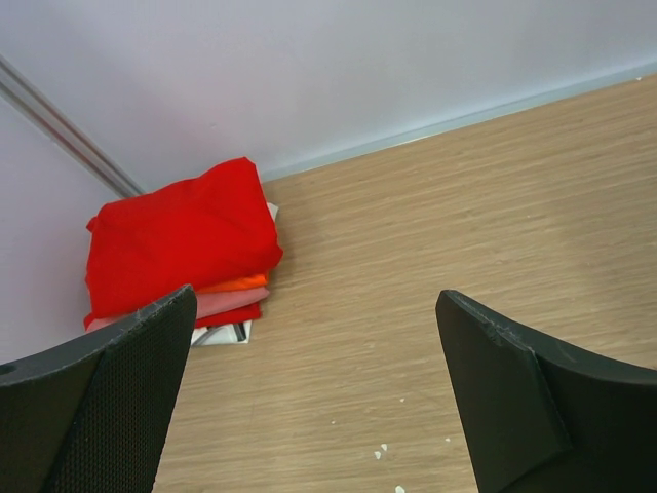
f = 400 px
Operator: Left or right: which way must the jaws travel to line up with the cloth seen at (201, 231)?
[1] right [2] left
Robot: 2
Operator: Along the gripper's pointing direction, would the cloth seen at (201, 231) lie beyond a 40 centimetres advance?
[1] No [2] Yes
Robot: 1
